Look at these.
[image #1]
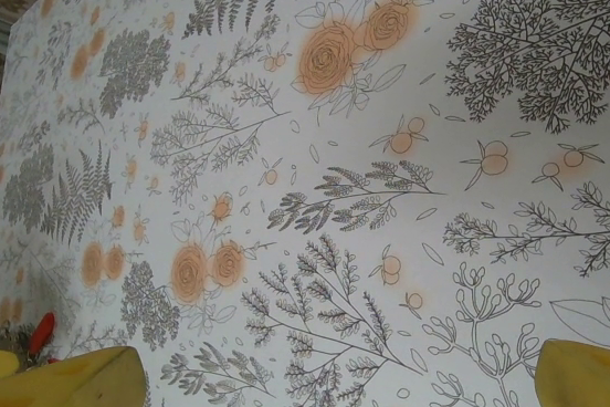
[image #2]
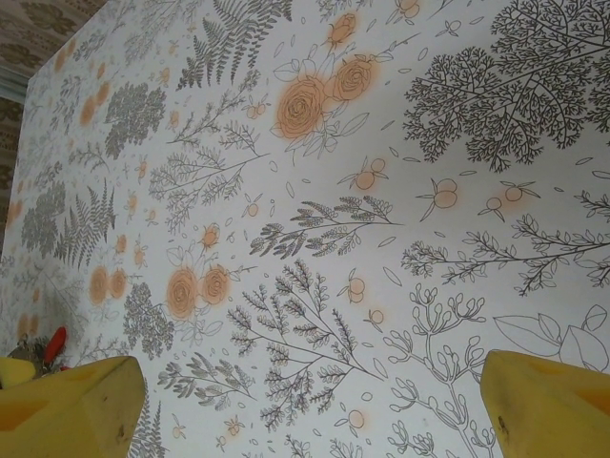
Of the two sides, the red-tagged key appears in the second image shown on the left.
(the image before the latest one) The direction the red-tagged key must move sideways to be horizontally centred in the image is right.
